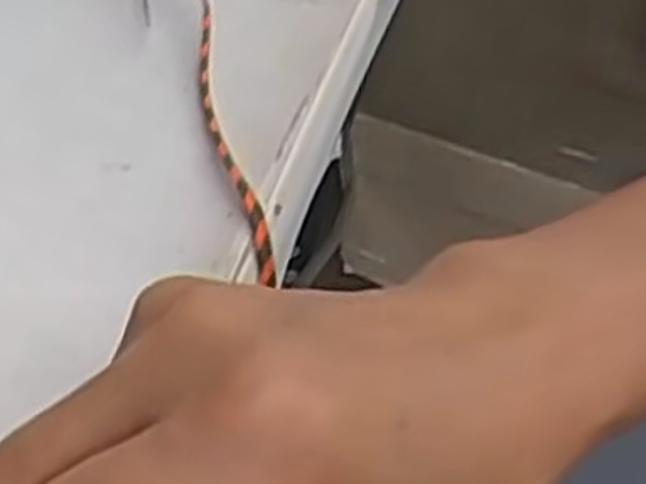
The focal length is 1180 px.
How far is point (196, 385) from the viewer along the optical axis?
186mm

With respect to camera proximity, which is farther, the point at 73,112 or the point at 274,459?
the point at 73,112

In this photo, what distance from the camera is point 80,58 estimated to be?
38.4 cm

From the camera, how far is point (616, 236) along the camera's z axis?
28.3 centimetres

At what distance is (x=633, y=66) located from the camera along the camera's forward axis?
2.769ft

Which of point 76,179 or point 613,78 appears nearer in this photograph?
point 76,179

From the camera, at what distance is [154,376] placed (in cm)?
19.3

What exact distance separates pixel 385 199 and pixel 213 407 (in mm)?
773

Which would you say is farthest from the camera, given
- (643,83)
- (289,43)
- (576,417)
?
(643,83)

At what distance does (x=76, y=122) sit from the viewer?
1.214 ft

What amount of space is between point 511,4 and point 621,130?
0.471ft

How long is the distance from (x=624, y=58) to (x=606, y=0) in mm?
53

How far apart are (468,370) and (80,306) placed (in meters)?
0.139

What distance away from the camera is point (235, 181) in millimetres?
356

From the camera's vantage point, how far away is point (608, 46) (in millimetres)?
835

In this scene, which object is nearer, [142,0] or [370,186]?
[142,0]

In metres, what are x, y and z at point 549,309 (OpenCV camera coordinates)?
(0.045, 0.014, 0.245)

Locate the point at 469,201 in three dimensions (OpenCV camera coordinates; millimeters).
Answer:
(114, -32, 952)

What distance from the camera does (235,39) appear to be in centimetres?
39.2

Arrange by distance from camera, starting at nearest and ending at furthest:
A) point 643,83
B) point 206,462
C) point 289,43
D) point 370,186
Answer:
point 206,462, point 289,43, point 643,83, point 370,186

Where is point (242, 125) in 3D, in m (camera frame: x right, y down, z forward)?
(-0.025, -0.036, 0.367)

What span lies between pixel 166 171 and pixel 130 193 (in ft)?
0.043

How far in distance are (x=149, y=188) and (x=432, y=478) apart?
179mm
